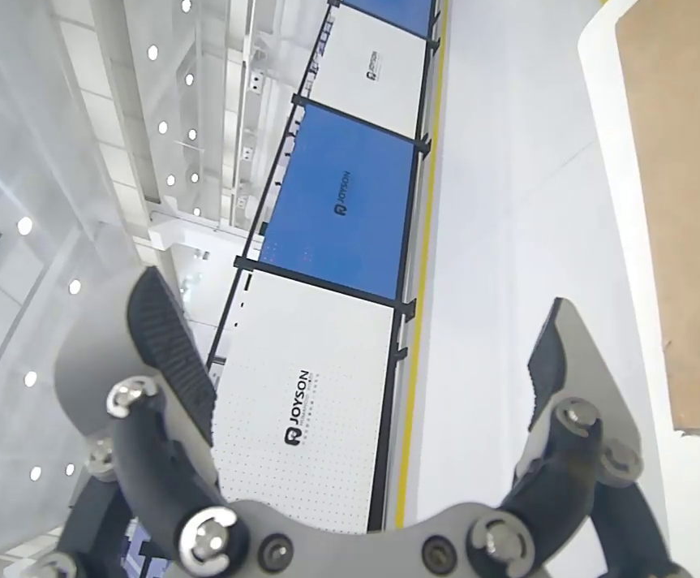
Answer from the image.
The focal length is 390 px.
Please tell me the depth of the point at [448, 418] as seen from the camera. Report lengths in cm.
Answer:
Somewhere near 181.5 centimeters.
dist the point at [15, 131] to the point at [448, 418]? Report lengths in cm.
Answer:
1042.6 centimeters or so.
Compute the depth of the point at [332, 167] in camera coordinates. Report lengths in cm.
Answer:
Roughly 276.0 centimeters.
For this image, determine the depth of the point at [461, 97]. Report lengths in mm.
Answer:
The point at [461, 97] sits about 2737 millimeters away.
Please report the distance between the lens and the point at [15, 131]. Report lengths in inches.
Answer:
Maybe 309.6 inches.
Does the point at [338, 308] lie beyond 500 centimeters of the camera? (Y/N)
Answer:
N
